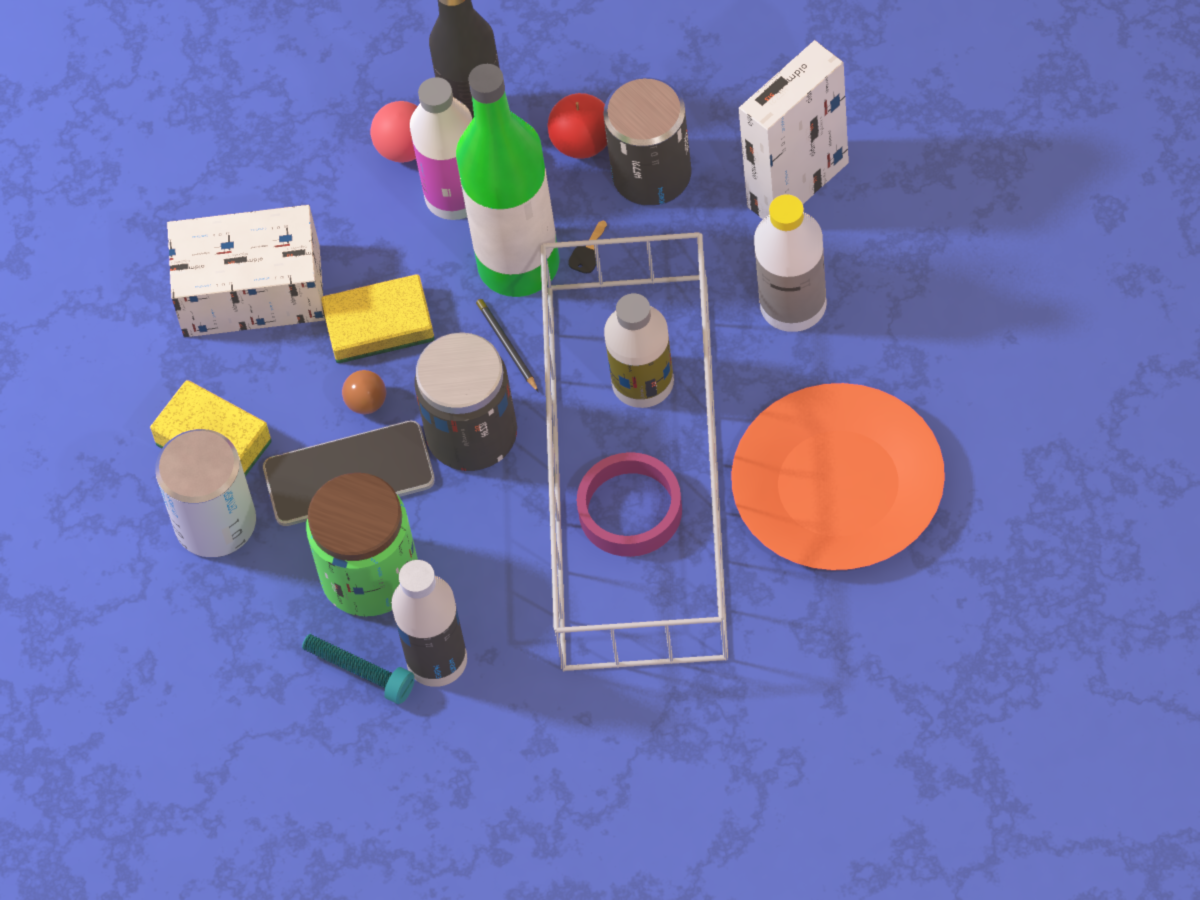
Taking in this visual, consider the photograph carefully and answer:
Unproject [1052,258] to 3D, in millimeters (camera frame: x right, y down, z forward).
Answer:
(411, -174, 4012)

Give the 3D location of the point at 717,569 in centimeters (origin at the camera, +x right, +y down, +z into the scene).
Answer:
(10.1, 10.3, 379.5)

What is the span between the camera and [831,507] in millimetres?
3900

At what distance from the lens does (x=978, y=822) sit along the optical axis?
374.6 centimetres

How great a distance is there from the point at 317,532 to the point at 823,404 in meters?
0.478

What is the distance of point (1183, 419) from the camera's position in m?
3.920

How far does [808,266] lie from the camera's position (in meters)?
3.907

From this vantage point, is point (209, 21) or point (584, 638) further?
point (209, 21)

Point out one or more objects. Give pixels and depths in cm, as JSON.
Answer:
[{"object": "ball", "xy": [394, 131], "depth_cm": 407.1}]

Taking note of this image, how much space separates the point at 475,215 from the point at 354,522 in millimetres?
319

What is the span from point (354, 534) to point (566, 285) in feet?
1.221

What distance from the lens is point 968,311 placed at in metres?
3.992

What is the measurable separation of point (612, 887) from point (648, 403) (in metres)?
0.469

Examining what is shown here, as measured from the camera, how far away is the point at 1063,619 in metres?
3.833

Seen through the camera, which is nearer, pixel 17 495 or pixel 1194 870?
pixel 1194 870

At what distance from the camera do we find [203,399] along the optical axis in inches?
156.23

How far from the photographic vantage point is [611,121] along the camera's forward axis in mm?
3989
